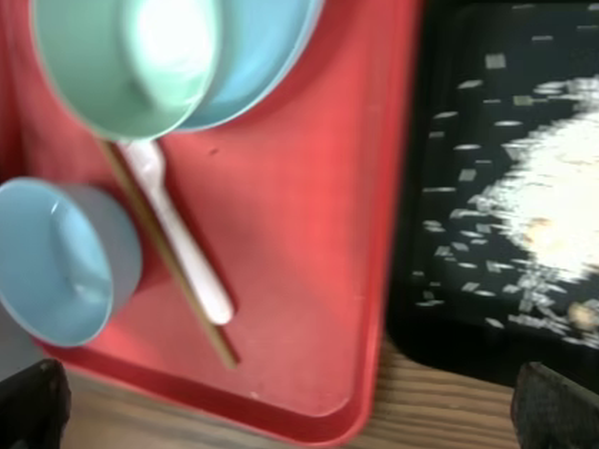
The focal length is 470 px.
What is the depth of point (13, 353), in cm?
39.1
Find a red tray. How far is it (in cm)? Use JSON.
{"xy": [283, 178], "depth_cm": 27.8}
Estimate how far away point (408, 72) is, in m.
0.230
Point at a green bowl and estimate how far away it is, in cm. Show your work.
Position in the image: (125, 9)
Edges: (36, 48), (219, 48)
Size in the image = 219 - 36 = 183 px
Real size ~ 10.2 cm
Distance from the camera = focal length * real size / size in the image = 470 * 10.2 / 183 = 26.2 cm
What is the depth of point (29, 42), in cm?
32.3
